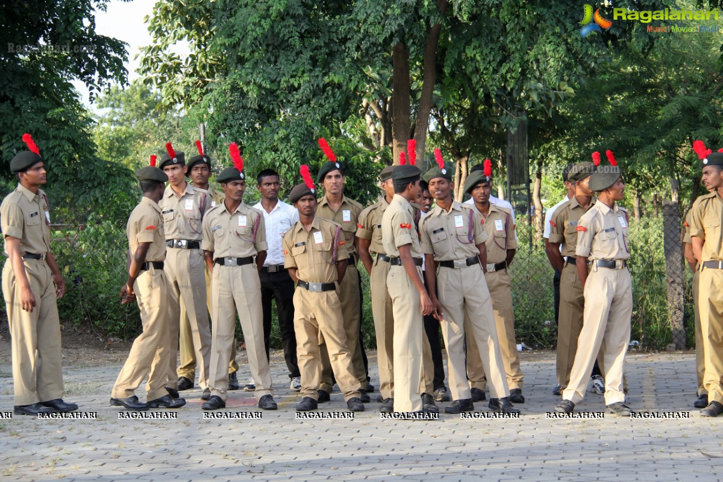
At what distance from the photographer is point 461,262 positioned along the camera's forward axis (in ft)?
48.7

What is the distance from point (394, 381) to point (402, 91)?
816 inches

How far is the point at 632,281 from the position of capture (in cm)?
2286

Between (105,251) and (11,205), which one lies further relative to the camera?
(105,251)

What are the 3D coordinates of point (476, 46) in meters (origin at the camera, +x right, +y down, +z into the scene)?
(2.14, -3.62, 30.44)

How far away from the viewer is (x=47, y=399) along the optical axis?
1507 cm

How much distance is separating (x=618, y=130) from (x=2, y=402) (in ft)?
86.3

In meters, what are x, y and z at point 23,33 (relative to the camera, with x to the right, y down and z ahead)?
(-6.42, -3.95, 31.13)

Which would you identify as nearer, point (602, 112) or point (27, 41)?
point (27, 41)

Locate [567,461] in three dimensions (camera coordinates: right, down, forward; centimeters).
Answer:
(144, 153, 1141)

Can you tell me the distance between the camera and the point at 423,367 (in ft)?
50.3

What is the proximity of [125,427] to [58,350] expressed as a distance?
1.61 meters

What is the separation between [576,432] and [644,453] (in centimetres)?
141

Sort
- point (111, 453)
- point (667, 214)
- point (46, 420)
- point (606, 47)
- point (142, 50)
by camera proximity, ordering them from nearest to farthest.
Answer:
1. point (111, 453)
2. point (46, 420)
3. point (667, 214)
4. point (606, 47)
5. point (142, 50)

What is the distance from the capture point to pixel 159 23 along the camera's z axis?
3572 cm

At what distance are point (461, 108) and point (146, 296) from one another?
27.4m

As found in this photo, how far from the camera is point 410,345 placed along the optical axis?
47.3 feet

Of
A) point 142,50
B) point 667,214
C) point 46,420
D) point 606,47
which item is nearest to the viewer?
point 46,420

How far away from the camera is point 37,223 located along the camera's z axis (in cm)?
1489

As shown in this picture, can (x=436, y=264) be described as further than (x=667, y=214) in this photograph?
No

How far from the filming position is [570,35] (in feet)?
93.4

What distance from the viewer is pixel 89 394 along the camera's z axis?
17101mm

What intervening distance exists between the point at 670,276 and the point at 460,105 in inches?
764
